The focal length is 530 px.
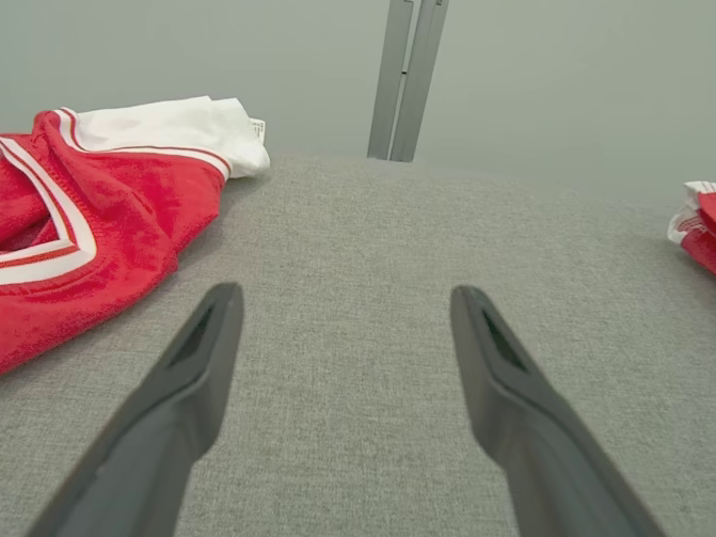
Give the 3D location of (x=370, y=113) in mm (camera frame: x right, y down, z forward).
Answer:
(19, -234, 788)

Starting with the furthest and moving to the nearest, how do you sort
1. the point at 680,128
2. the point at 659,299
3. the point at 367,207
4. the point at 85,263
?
the point at 680,128
the point at 367,207
the point at 659,299
the point at 85,263

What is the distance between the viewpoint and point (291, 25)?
0.712m

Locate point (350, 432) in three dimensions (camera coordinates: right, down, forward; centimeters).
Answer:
(-0.3, 6.9, 21.9)

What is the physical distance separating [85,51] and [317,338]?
673mm

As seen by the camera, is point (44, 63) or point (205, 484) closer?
point (205, 484)

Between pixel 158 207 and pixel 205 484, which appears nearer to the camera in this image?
pixel 205 484

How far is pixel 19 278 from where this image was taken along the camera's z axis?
223 mm

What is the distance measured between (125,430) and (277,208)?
29.9 cm

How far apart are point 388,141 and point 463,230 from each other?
1.573ft

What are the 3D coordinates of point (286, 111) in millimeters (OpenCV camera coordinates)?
(-107, -236, 777)

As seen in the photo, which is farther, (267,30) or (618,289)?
(267,30)

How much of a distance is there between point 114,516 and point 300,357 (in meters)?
0.187

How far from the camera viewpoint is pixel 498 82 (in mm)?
773

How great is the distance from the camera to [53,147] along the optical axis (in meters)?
0.296

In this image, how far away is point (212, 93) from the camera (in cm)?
75.4

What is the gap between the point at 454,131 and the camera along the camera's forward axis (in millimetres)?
810

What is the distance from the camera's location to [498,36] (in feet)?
2.417

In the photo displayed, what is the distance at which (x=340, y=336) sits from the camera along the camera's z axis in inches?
10.33

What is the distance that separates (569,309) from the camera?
1.010 feet

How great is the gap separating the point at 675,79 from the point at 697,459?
735mm

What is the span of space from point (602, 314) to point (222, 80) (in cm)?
63.0

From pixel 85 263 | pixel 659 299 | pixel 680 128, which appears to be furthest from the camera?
pixel 680 128
